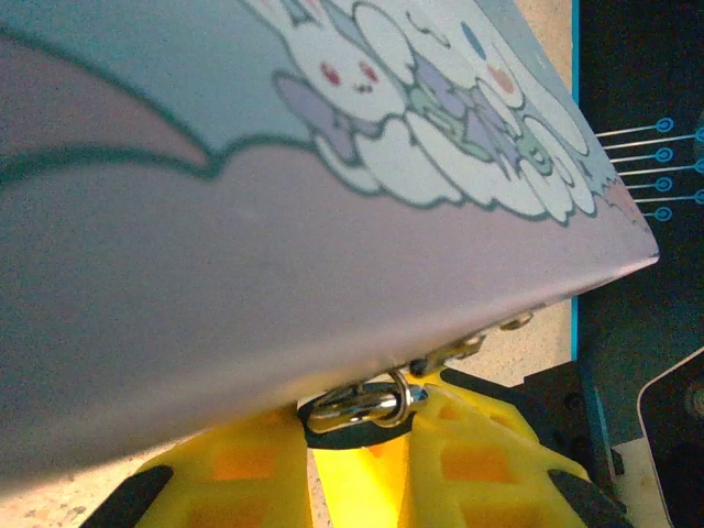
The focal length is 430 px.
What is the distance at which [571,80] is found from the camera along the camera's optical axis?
1.749 feet

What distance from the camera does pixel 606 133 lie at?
0.571 metres

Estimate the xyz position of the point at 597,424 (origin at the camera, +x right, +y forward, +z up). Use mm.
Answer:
(86, 148, -56)

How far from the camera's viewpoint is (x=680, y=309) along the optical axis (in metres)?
0.524

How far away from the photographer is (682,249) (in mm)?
521

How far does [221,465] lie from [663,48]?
0.682m

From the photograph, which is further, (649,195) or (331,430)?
(649,195)

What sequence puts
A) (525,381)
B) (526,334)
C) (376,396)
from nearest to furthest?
(376,396)
(525,381)
(526,334)

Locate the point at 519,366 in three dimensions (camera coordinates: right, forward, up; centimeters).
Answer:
(16.0, 40.7, -9.9)

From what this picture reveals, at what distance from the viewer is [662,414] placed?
0.118 meters

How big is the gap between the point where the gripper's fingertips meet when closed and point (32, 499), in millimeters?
101

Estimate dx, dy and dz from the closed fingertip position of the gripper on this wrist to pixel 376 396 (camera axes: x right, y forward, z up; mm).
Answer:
(3, -15, 10)

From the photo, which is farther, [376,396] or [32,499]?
[32,499]

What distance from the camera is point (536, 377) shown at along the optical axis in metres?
0.166

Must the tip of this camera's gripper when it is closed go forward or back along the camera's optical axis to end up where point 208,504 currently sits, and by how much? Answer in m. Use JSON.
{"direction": "back", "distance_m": 0.036}

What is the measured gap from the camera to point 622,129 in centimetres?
55.9

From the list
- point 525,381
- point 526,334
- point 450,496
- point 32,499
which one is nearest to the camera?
point 450,496

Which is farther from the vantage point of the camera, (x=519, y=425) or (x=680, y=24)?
(x=680, y=24)

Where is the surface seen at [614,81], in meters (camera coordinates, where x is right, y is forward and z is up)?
(0.349, 0.563, 0.241)

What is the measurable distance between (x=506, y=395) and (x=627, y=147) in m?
0.556

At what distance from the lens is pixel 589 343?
1.942 feet

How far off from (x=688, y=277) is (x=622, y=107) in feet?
0.766

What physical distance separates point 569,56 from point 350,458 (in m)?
0.574

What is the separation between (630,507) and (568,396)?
36 mm

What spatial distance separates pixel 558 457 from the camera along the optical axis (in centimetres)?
6.5

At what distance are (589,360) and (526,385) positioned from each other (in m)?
0.507

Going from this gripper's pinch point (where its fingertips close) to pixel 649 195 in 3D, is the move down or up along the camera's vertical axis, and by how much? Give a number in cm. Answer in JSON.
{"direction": "up", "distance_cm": 12.1}
